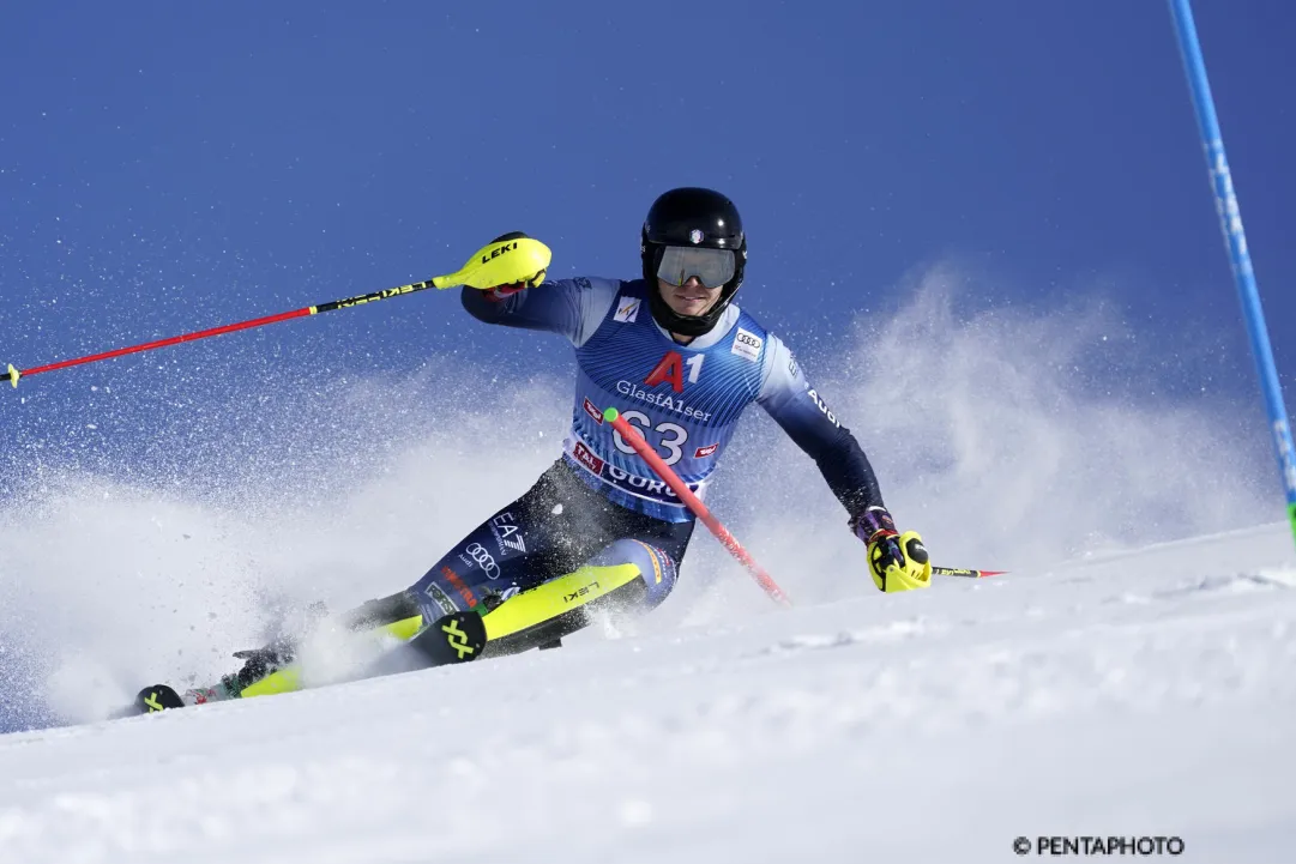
(1) Estimate the camera's range to the skier's left glove at (x=893, y=553). Report lengths in centimeters.
Solution: 376
(2) The skier's left glove at (x=893, y=553) and the skier at (x=673, y=409): distance, in centimeters?
Solution: 57
(3) What's the camera depth reading for the mirrored goggle lens at (x=697, y=266), in centimeters?
Solution: 383
(4) From the camera's point of view, is the black ski helmet at (x=691, y=230) more than 800 cm away?
Solution: No
(5) the depth at the skier at (x=673, y=409), in centimeters?
Solution: 395
